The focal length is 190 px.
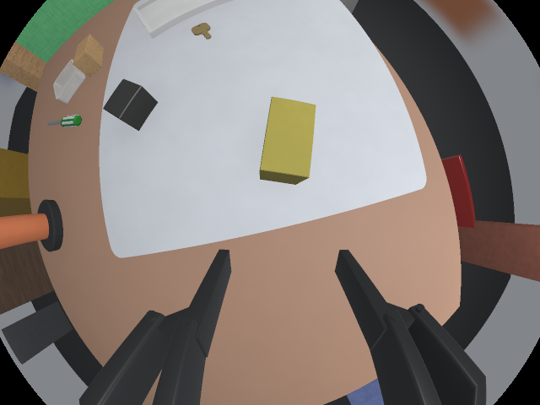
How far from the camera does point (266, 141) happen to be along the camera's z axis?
0.436 feet

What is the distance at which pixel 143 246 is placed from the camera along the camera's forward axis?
0.588 ft

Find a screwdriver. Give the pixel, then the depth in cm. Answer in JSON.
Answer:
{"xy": [75, 121], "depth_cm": 15.8}

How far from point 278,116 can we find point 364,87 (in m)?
0.159

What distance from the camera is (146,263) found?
0.592 feet

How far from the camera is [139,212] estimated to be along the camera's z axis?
0.179 metres

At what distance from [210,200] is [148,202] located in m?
0.076

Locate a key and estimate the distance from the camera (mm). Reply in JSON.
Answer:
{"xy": [202, 30], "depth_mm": 180}

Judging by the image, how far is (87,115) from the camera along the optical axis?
0.174m

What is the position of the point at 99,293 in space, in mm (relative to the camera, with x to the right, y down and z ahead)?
(-257, 136, 174)

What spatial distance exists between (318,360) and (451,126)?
2.422m

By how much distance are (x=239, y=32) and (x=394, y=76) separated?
0.794 feet

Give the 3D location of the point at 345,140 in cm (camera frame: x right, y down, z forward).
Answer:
(8.5, -7.0, 19.2)

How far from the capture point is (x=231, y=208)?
18.5cm

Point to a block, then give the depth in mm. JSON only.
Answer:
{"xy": [288, 142], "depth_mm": 134}

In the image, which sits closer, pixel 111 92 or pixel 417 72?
pixel 111 92

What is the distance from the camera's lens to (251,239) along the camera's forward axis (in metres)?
0.188

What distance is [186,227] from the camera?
0.599ft
